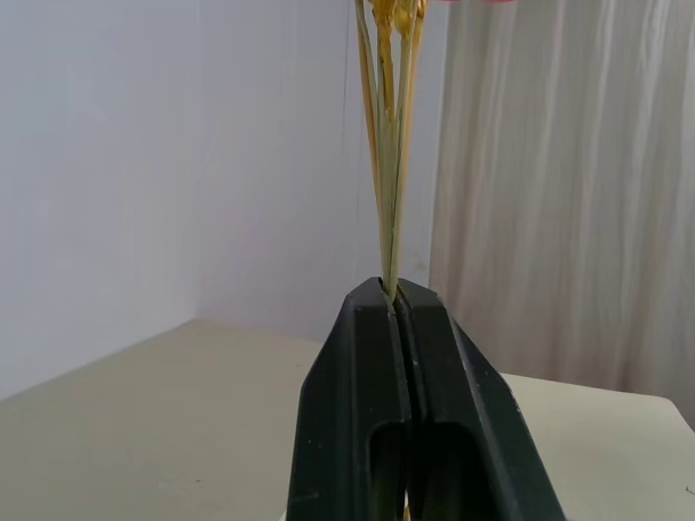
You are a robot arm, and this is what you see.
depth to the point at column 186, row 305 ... 0.783 m.
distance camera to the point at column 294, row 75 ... 0.919 m.
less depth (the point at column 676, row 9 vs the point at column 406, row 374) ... The point at column 406, row 374.
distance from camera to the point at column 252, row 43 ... 0.818 m.
